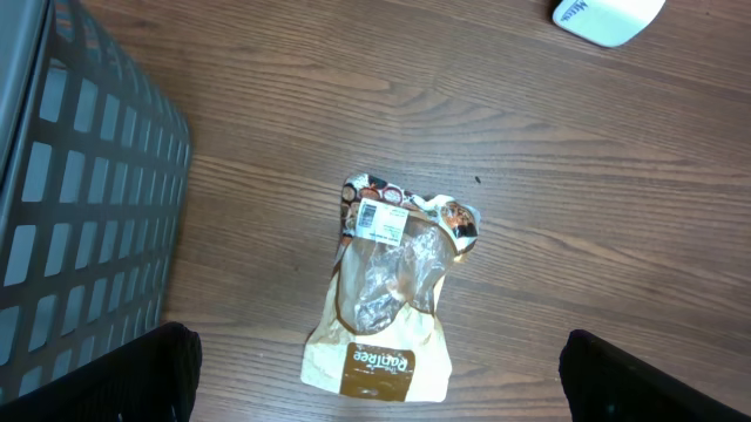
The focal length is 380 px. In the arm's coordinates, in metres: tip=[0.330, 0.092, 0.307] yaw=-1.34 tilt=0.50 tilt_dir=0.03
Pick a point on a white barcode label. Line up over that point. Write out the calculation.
White barcode label: at (381, 217)
Going straight down, the gripper lands at: (346, 255)
Error right in the picture ≈ 0.035 m
Error up in the picture ≈ 0.038 m
Picture right, in the arm's axes = (cos(yaw), sin(yaw)) = (cos(-1.34), sin(-1.34)) = (0.229, -0.973)
Picture up, in the arm's axes = (-sin(yaw), cos(yaw)) = (0.973, 0.229)
Move = error right × picture right + error up × picture up = 0.035 × (0.229, -0.973) + 0.038 × (0.973, 0.229) = (0.045, -0.025) m
Target = tip + move = (0.330, 0.092) + (0.045, -0.025) = (0.375, 0.067) m
Distance to move = √(0.045² + (-0.025)²) = 0.051 m
Lined up already (within 0.02 m)? 0.051 ≥ 0.02, so no
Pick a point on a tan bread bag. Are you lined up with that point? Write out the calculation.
Tan bread bag: at (377, 355)
Going straight down, the gripper lands at: (346, 255)
Error right in the picture ≈ 0.030 m
Error up in the picture ≈ -0.098 m
Picture right, in the arm's axes = (cos(yaw), sin(yaw)) = (cos(-1.34), sin(-1.34)) = (0.229, -0.973)
Picture up, in the arm's axes = (-sin(yaw), cos(yaw)) = (0.973, 0.229)
Move = error right × picture right + error up × picture up = 0.030 × (0.229, -0.973) + (-0.098) × (0.973, 0.229) = (-0.088, -0.052) m
Target = tip + move = (0.330, 0.092) + (-0.088, -0.052) = (0.242, 0.040) m
Distance to move = √((-0.088)² + (-0.052)²) = 0.102 m
Lined up (within 0.02 m)? 0.102 ≥ 0.02, so no
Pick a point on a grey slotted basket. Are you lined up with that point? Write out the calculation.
Grey slotted basket: at (97, 150)
Going straight down, the gripper lands at: (346, 255)
Error right in the picture ≈ -0.142 m
Error up in the picture ≈ 0.071 m
Picture right, in the arm's axes = (cos(yaw), sin(yaw)) = (cos(-1.34), sin(-1.34)) = (0.229, -0.973)
Picture up, in the arm's axes = (-sin(yaw), cos(yaw)) = (0.973, 0.229)
Move = error right × picture right + error up × picture up = -0.142 × (0.229, -0.973) + 0.071 × (0.973, 0.229) = (0.037, 0.154) m
Target = tip + move = (0.330, 0.092) + (0.037, 0.154) = (0.367, 0.246) m
Distance to move = √(0.037² + 0.154²) = 0.158 m
Lined up (within 0.02 m)? 0.158 ≥ 0.02, so no
